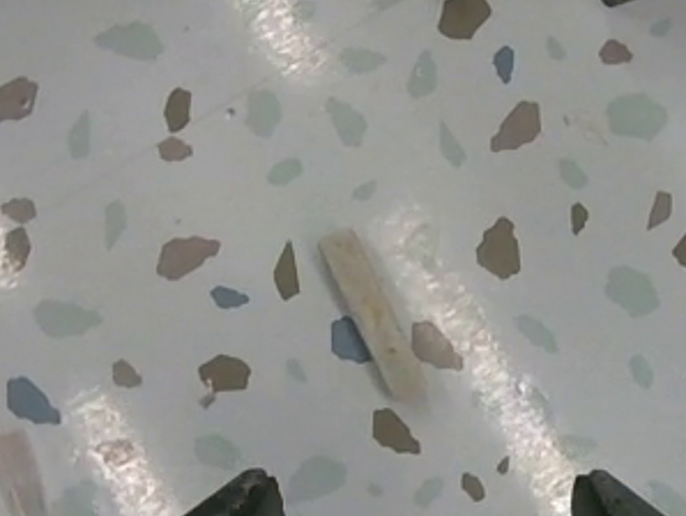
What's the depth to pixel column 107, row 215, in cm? 29.8 cm
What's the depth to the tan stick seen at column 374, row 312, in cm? 27.5 cm
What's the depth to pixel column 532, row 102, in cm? 30.4 cm
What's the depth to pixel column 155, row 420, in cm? 29.1 cm
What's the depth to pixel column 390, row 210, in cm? 30.0 cm
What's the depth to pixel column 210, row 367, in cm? 29.3 cm
